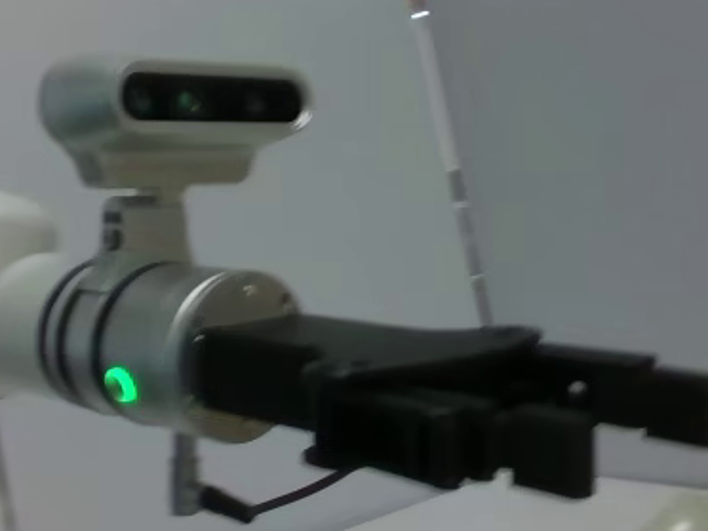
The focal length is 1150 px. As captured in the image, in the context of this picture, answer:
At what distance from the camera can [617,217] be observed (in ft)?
2.721

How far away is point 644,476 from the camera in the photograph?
870 mm

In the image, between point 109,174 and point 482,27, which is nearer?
point 109,174

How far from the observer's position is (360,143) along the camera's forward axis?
3.176 feet

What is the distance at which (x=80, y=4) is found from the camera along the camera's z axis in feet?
2.893

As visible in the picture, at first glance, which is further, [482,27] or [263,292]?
[482,27]

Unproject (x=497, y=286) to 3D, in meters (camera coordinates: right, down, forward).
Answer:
(0.122, 0.018, 0.979)

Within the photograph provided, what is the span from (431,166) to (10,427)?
15.84 inches

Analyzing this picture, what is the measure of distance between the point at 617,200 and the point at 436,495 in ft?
1.008

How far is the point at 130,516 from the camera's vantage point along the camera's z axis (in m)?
0.880

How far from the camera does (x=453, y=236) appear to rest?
39.33 inches

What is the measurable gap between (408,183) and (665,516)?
1.533ft

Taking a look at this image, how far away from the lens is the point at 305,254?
37.16 inches

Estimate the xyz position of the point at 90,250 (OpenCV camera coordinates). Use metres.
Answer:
(-0.200, -0.012, 0.875)

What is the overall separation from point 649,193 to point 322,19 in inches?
12.74

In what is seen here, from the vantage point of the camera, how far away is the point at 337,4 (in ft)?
3.172

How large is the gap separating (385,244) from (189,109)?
1.969ft

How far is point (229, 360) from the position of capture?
327 millimetres

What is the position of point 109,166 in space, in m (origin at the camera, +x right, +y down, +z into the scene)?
(-0.082, -0.033, 0.388)

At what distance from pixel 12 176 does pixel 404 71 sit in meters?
0.341

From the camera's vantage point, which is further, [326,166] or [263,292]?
[326,166]
